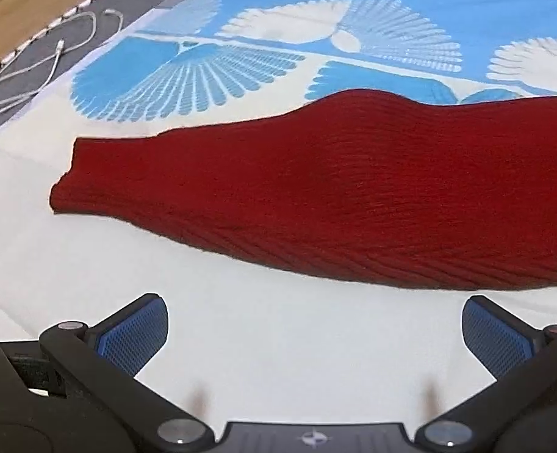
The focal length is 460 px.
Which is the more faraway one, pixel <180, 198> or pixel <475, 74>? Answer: pixel <475, 74>
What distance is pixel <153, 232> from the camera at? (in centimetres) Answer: 30.7 cm
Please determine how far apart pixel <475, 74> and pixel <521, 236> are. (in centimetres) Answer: 20.4 cm
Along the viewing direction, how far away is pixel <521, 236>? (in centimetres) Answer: 24.4 cm
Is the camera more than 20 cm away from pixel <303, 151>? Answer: yes
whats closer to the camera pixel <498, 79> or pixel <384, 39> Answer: pixel <498, 79>
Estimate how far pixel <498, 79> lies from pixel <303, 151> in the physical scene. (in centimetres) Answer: 21.0 cm
